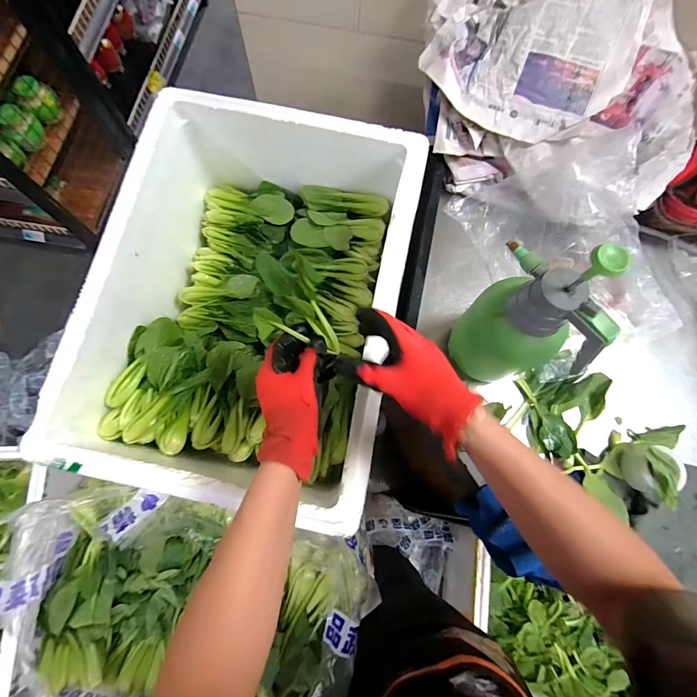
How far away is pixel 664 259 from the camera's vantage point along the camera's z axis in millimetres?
695

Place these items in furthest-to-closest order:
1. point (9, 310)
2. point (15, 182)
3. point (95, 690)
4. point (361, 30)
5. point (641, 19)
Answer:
point (9, 310), point (15, 182), point (361, 30), point (641, 19), point (95, 690)

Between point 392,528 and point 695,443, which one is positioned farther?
point 392,528

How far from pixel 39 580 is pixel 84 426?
237mm

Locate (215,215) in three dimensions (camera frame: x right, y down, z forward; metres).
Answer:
(-0.261, -0.261, 0.711)

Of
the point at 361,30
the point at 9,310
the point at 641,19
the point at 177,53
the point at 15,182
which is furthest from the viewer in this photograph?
the point at 177,53

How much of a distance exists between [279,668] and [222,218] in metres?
0.74

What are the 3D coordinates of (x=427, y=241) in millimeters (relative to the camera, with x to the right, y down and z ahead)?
(144, -196, 662)

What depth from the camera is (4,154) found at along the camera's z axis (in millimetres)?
1056

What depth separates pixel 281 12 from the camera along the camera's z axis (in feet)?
2.63

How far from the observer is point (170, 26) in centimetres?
170.3

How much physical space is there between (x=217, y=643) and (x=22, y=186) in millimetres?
1450

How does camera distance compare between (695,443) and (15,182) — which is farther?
(15,182)

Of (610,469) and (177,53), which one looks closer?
(610,469)

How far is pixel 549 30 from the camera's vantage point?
24.31 inches

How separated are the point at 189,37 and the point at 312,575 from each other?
240.4cm

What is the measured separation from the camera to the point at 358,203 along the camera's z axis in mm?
692

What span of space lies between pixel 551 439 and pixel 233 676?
537 millimetres

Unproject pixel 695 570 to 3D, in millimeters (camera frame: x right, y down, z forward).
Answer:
(525, 336, 546)

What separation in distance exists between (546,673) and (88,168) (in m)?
2.29

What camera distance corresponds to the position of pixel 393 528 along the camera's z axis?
3.695 feet

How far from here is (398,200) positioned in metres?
0.54

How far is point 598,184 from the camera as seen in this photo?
580 mm
